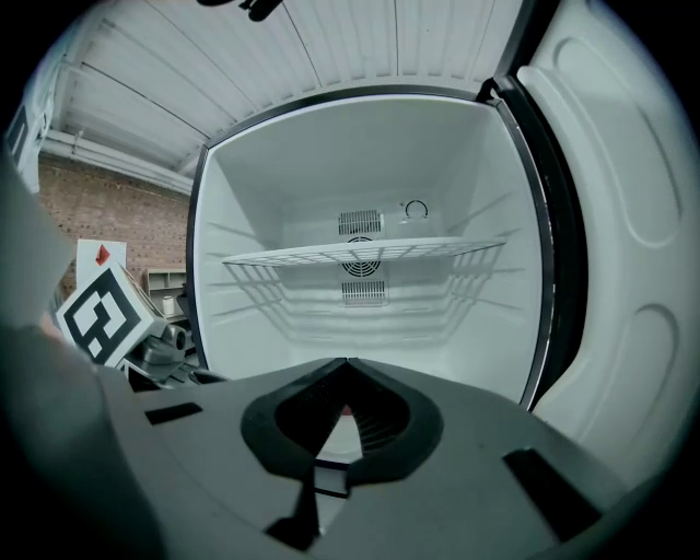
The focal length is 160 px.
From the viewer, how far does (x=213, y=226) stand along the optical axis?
0.18 m

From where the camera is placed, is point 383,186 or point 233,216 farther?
point 383,186

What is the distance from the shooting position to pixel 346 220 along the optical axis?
13.24 inches

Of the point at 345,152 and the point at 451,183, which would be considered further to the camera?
the point at 451,183

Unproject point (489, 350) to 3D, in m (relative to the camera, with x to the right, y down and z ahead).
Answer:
(0.186, 0.097, 0.168)

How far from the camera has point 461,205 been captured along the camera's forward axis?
0.725ft

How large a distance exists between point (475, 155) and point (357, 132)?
0.16 m

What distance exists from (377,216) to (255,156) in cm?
24.2

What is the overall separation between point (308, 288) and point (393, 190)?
26.8 cm

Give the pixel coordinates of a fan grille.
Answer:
(361, 266)

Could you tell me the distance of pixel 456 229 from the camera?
0.25 metres

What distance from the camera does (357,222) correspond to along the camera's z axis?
1.093 ft

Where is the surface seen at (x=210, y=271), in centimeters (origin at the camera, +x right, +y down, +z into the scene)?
(-17.7, -0.7, 17.6)

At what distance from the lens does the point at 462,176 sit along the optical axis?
7.81 inches

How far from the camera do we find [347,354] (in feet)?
1.12

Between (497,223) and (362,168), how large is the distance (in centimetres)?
20.7

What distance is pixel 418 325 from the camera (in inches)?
12.59

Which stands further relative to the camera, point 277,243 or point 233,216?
point 277,243
